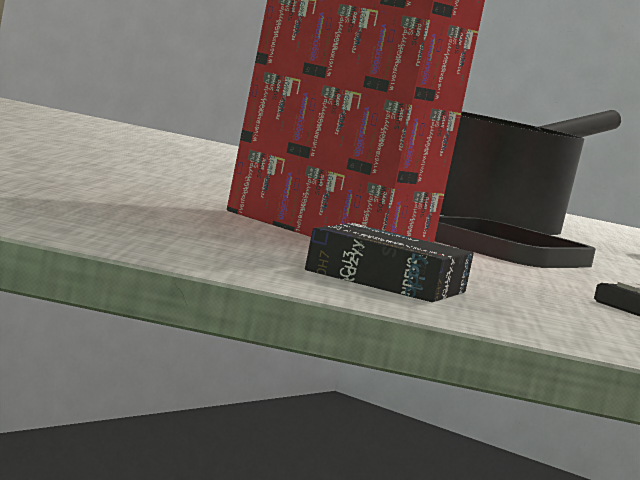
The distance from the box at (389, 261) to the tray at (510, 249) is 0.30 m.
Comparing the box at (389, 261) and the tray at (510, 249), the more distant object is the tray.
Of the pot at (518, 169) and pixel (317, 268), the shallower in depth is pixel (317, 268).
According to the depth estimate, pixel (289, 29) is 1.18 m from the camera.
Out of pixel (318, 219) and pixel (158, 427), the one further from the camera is pixel (158, 427).
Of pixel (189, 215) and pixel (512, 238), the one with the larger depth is pixel (512, 238).
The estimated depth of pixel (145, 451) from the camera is 4.02 m.
